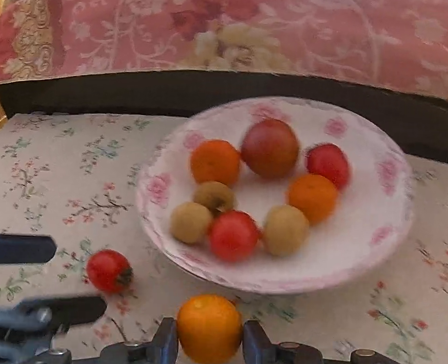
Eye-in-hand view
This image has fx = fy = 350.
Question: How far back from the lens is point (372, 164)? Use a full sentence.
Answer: The distance from the camera to point (372, 164) is 0.236 metres.

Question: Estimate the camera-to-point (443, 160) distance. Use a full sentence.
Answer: The z-distance from the camera to point (443, 160) is 0.257 metres.

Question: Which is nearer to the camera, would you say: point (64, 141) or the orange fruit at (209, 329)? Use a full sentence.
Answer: Between point (64, 141) and the orange fruit at (209, 329), the one closer to the camera is the orange fruit at (209, 329).

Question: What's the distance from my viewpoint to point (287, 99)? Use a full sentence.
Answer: The camera sees point (287, 99) at a depth of 0.285 metres.

